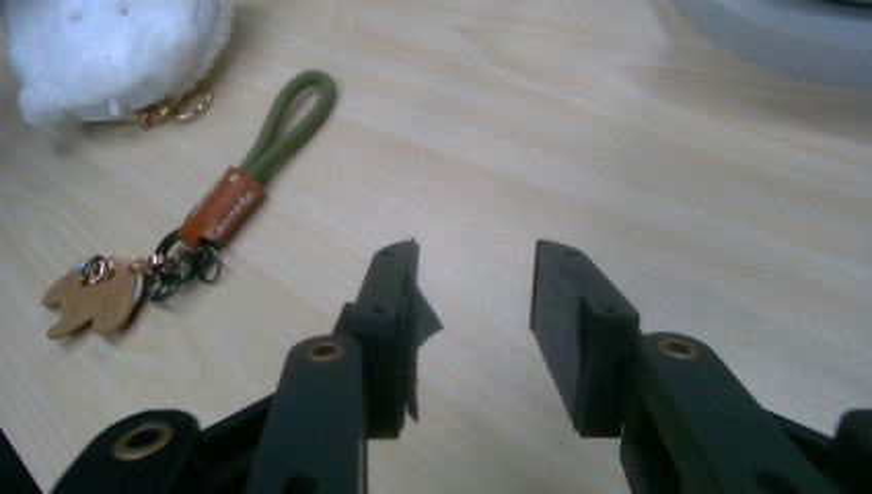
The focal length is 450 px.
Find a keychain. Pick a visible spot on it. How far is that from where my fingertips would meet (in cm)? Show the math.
Where the fingertips would meet: pixel (470, 281), depth ≈ 11.2 cm
Keychain: pixel (97, 293), depth ≈ 19.8 cm
Ahead = object depth − fingertip depth = 19.8 − 11.2 = 8.6 cm
Right of the fingertips ≈ -16.0 cm
Down from the fingertips ≈ 1.2 cm
Total distance = √(ahead² + right² + down²) = √(8.6² + (-16.0)² + 1.2²) = 18.2 cm
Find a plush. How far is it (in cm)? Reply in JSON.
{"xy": [107, 56], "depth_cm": 23.8}
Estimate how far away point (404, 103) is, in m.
0.208
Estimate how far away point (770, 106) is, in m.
0.156
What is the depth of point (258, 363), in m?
0.166
